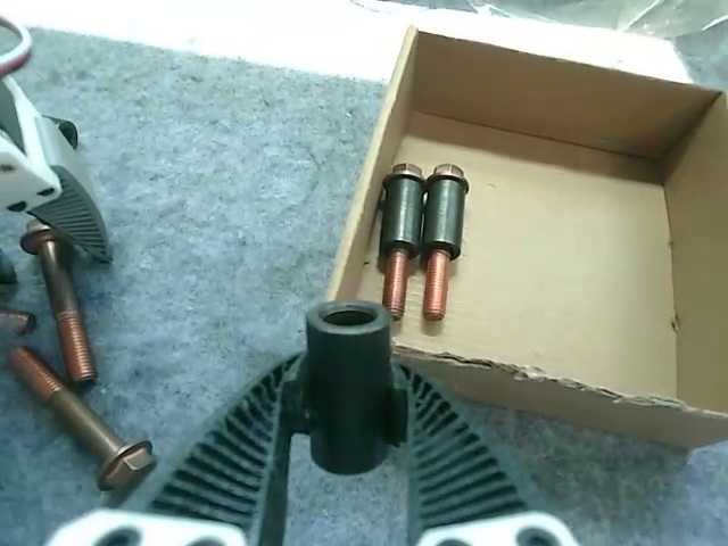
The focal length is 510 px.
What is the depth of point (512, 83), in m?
0.251
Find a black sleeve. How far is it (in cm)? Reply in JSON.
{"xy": [349, 342], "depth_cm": 10.2}
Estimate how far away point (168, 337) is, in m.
0.210
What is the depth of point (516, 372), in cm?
16.4
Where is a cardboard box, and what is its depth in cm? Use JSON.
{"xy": [546, 393], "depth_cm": 17.6}
